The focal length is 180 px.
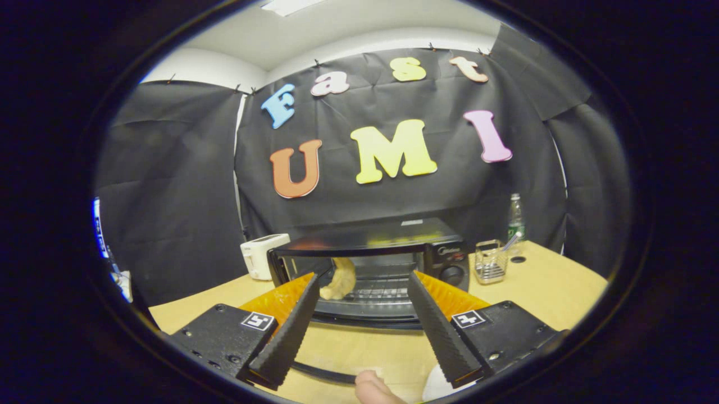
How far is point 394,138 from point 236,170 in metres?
0.981

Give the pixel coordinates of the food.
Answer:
(340, 280)

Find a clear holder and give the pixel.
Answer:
(490, 261)

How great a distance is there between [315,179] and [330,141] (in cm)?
23.1

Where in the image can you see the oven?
(393, 235)

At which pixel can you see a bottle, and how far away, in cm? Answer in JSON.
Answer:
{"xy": [515, 216], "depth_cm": 41.3}

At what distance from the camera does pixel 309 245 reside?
321 millimetres

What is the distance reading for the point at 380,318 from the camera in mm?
261

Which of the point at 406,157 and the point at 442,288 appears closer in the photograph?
the point at 442,288

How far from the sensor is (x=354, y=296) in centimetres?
34.1

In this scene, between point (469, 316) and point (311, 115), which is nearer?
point (469, 316)

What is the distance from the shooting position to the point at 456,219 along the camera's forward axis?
2.208 ft

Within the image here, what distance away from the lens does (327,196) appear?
2.718 ft

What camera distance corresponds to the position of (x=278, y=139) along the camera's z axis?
93.5cm

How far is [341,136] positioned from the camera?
0.828 m

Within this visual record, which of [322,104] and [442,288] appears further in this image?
[322,104]

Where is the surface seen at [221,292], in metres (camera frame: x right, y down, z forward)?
(-0.472, 0.333, 0.400)

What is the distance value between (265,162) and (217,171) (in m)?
0.320

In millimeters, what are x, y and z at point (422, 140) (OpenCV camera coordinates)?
(281, -338, 738)

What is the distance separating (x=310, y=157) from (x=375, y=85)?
1.959ft

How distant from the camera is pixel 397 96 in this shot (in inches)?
30.28
